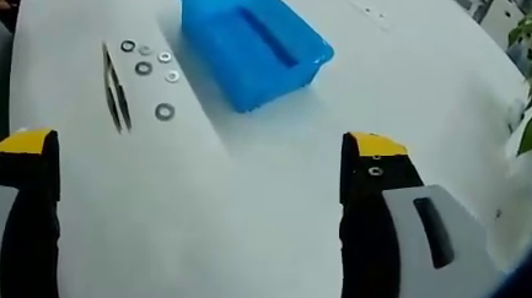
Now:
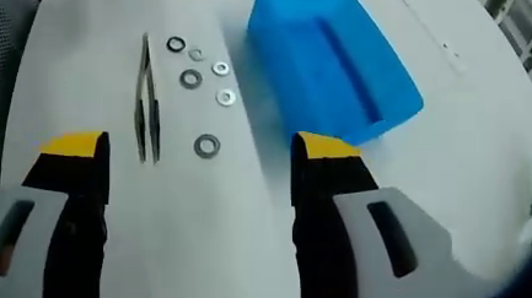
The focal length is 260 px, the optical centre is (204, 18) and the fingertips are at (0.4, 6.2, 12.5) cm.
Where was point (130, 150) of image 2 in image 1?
[108, 124]
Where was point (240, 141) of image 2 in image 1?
[188, 104]
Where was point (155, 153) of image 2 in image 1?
[127, 123]
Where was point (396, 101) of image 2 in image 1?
[310, 56]
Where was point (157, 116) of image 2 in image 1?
[123, 96]
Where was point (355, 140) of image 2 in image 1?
[282, 91]
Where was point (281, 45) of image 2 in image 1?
[209, 33]
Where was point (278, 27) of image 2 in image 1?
[205, 20]
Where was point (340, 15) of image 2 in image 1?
[256, 1]
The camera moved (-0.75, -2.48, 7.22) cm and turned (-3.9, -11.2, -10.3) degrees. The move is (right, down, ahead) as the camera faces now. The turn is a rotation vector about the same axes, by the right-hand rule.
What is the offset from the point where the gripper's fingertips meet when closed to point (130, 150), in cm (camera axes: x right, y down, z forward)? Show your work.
Match in image 1: (108, 124)
Lens distortion: too large to triangulate
Estimated depth: about 16.5 cm
Right of the camera: about -5.3 cm
Down from the camera: about 9.5 cm
Offset = (right, down, depth) - fingertips = (-5.3, 9.5, 16.5) - (0.4, 6.2, 12.5) = (-5.7, 3.3, 4.0) cm
Is that point where the fingertips would close? no
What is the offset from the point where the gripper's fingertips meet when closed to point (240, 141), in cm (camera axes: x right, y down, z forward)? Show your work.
Match in image 1: (188, 104)
Lens distortion: too large to triangulate
Estimated depth: about 18.1 cm
Right of the camera: about 2.7 cm
Down from the camera: about 9.4 cm
Offset = (right, down, depth) - fingertips = (2.7, 9.4, 18.1) - (0.4, 6.2, 12.5) = (2.3, 3.2, 5.6) cm
Is that point where the fingertips would close? no
